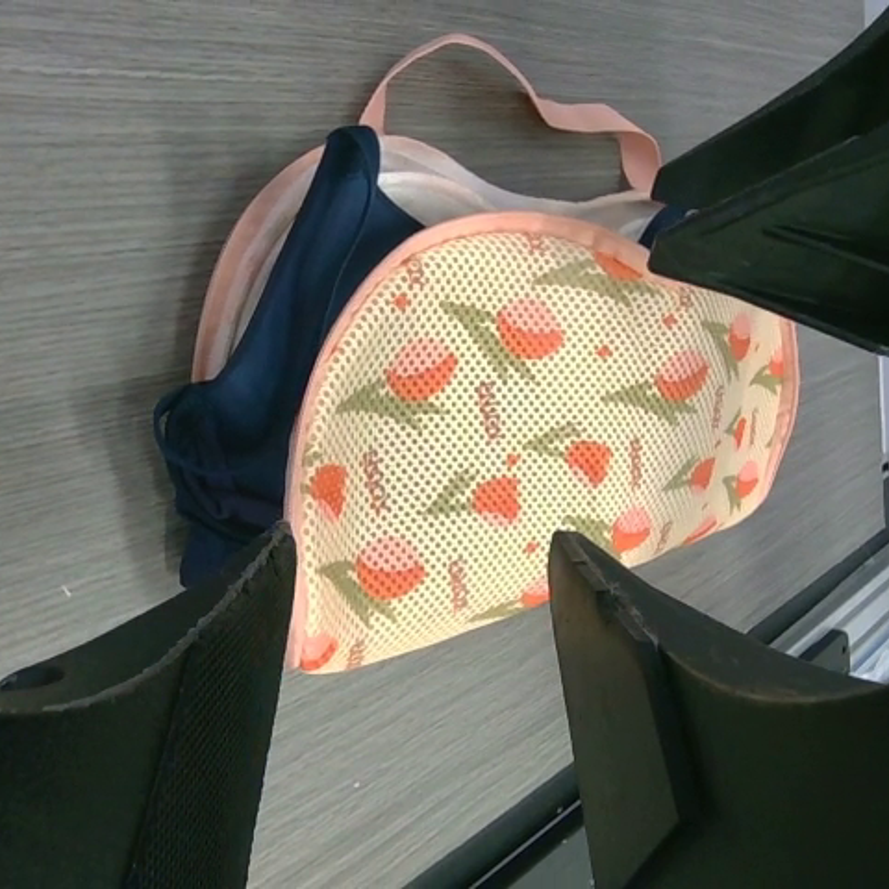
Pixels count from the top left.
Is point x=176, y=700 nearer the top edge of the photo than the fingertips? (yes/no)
No
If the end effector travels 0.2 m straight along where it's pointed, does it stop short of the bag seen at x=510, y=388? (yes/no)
No
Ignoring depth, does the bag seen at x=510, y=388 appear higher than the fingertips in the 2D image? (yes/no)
Yes
